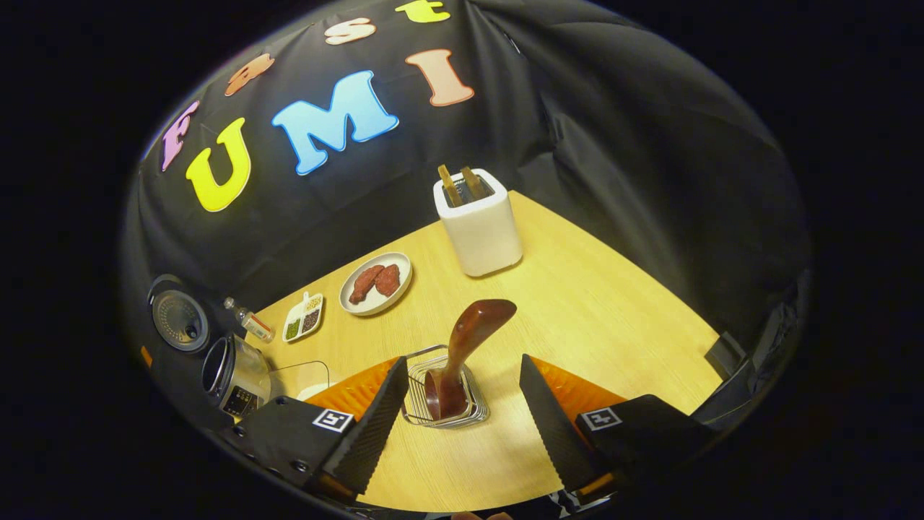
What's the actual width across the white toaster @ column 478, row 220?
around 11.0 centimeters
distance camera the dark brown wooden spoon @ column 466, row 346
around 15.0 centimeters
I want to know how far the white toaster @ column 478, row 220 is from the camera.
around 34.4 centimeters
